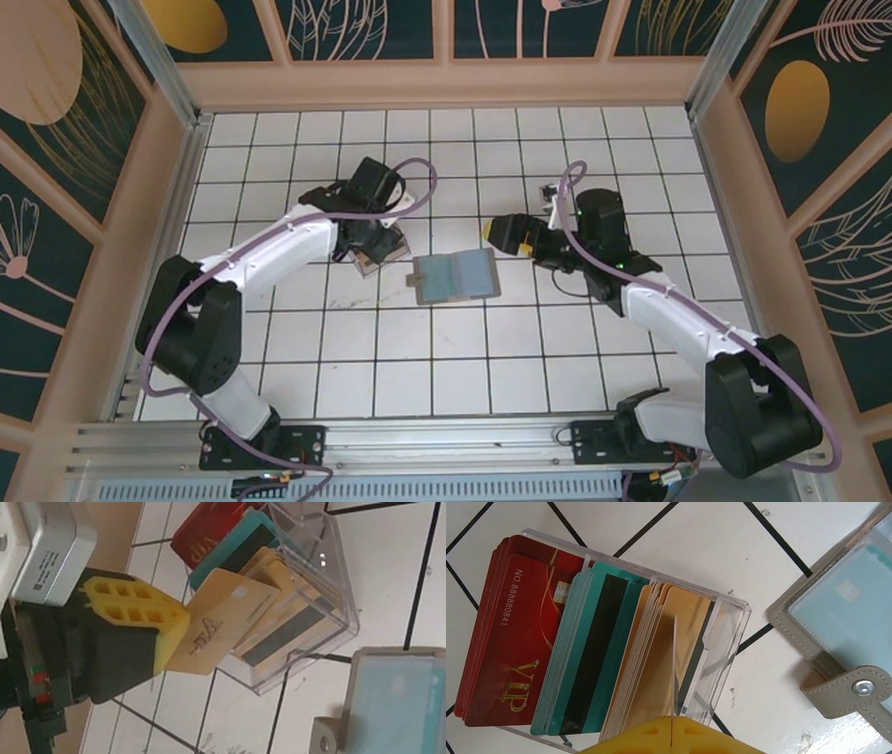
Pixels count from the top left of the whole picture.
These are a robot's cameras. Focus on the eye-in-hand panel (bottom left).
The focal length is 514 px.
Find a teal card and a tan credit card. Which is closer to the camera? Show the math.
Teal card: pixel (430, 736), depth ≈ 24.7 cm
Tan credit card: pixel (219, 621), depth ≈ 32.0 cm
Comparison: 24.7 < 32.0
Closer to the camera: teal card
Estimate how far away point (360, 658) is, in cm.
29.9
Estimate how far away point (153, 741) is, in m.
0.511
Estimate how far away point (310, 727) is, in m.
0.330
